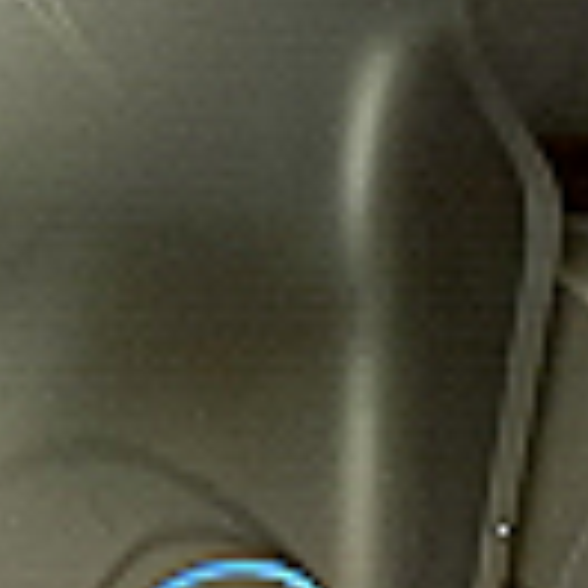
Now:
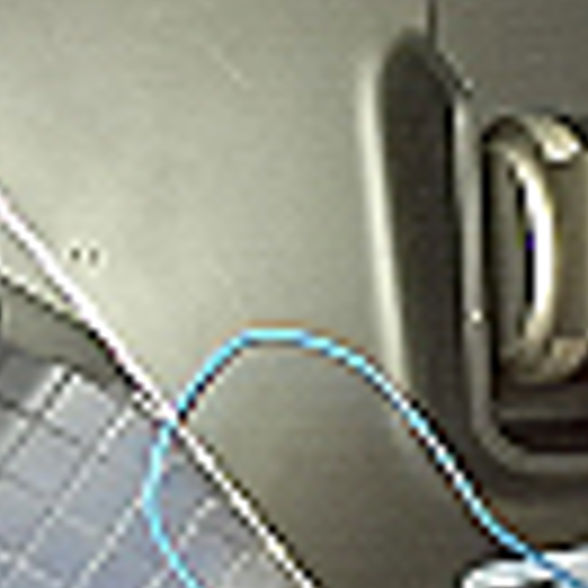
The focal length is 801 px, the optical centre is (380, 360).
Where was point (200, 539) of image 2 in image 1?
hidden
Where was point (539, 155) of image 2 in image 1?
out of view
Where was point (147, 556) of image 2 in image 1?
out of view
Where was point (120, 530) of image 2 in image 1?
out of view
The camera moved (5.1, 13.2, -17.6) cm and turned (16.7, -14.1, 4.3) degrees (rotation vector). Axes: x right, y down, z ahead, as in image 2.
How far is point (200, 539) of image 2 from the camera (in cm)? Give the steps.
Match in image 1: hidden, so can't triangulate
Estimated depth ≈ 69.6 cm
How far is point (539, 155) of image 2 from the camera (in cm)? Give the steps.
Match in image 1: out of view, so can't triangulate
Estimated depth ≈ 33.6 cm
